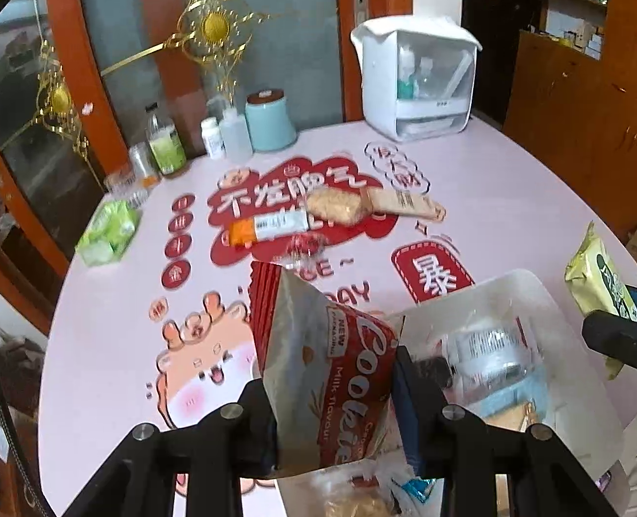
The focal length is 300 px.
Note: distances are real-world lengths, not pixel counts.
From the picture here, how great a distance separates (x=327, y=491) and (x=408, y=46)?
0.743m

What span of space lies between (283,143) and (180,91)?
299 millimetres

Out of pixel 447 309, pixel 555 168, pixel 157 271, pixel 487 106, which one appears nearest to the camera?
pixel 447 309

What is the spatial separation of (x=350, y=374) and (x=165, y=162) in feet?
2.259

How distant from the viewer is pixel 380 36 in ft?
1.549

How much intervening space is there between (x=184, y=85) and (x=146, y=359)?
0.612m

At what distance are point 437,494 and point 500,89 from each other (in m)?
3.136

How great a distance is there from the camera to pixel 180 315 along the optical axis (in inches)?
15.25

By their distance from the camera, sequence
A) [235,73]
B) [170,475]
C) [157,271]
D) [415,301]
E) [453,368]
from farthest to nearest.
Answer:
[235,73], [157,271], [415,301], [453,368], [170,475]

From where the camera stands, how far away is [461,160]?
0.584m

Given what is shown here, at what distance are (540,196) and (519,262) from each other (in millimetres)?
231

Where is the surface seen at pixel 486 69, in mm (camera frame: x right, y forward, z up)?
(1603, 2215, 1915)

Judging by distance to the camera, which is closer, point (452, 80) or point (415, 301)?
point (415, 301)

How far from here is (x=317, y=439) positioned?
0.080 metres

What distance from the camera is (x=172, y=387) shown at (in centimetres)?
31.6

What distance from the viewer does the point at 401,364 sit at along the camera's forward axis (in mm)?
100

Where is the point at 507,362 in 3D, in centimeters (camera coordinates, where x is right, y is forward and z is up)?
(18.5, 24.0, -10.0)

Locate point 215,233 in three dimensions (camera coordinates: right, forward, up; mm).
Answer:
(-176, 495, 44)

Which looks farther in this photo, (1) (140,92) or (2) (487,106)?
(2) (487,106)

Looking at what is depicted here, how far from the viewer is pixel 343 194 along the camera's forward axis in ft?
1.564

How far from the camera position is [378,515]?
0.183m

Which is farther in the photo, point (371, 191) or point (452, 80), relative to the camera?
point (452, 80)

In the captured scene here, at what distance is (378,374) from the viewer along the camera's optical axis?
98 millimetres
